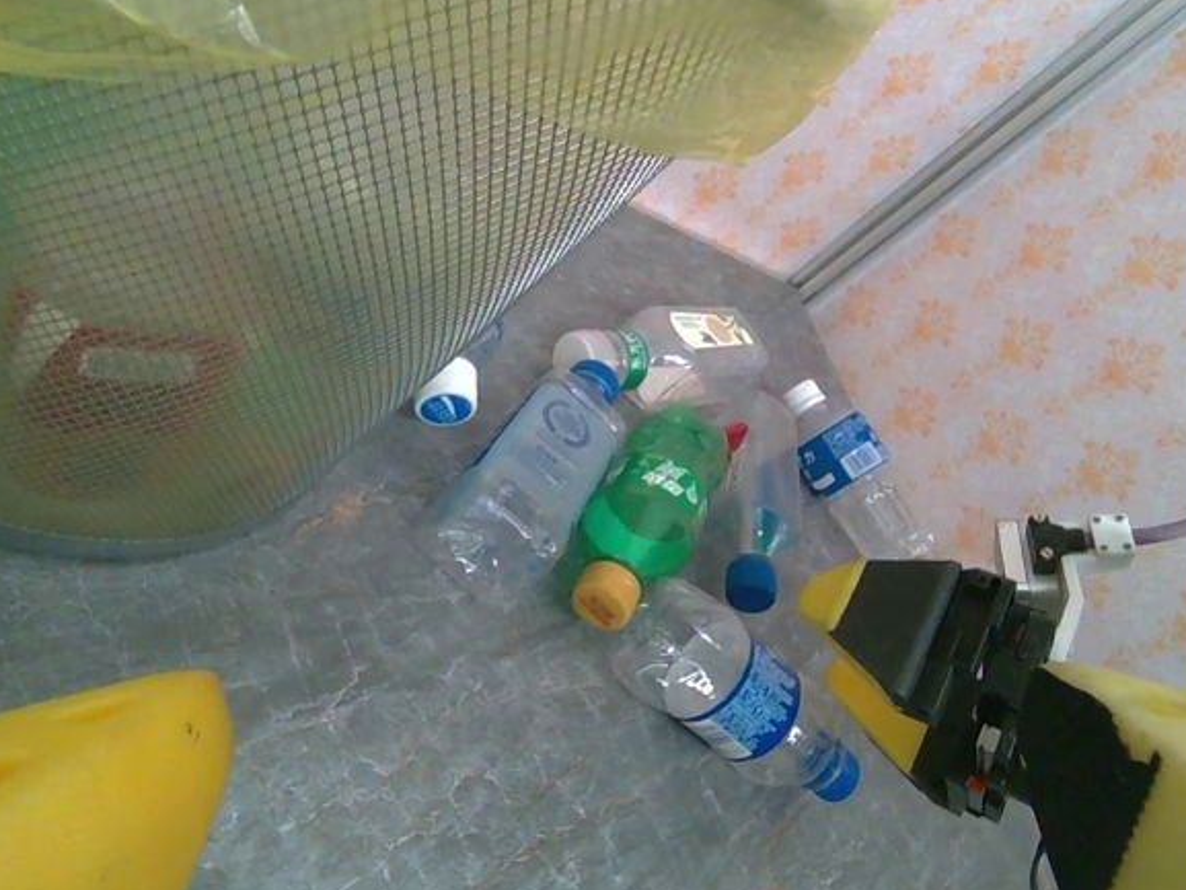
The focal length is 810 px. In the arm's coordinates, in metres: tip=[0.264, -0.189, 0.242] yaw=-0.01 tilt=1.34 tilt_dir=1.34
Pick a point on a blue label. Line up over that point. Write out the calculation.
Blue label: at (734, 681)
Where the gripper would land: below the picture
Error right in the picture ≈ 0.221 m
Error up in the picture ≈ 0.141 m
Picture right, in the arm's axes = (cos(yaw), sin(yaw)) = (cos(-0.01), sin(-0.01)) = (1.000, -0.010)
Picture up, in the arm's axes = (-sin(yaw), cos(yaw)) = (0.010, 1.000)
Move = error right × picture right + error up × picture up = 0.221 × (1.000, -0.010) + 0.141 × (0.010, 1.000) = (0.222, 0.139) m
Goal = tip + move = (0.264, -0.189) + (0.222, 0.139) = (0.486, -0.050) m
Length of the move = √(0.222² + 0.139²) = 0.262 m
Lined up before the move (within 0.02 m)? 0.262 ≥ 0.02, so no
